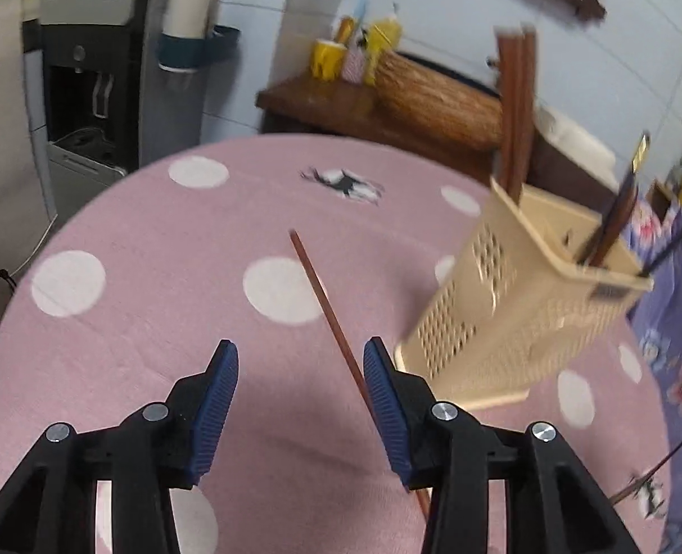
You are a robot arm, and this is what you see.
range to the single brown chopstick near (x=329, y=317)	27.2 centimetres
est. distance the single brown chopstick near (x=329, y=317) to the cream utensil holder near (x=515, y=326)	15.0 centimetres
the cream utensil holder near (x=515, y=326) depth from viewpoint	15.8 centimetres
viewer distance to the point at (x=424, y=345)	23.2 centimetres
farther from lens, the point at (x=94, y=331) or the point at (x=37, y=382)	The point at (x=94, y=331)
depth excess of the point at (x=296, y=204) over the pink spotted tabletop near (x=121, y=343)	17.0 centimetres
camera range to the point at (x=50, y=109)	50.2 centimetres
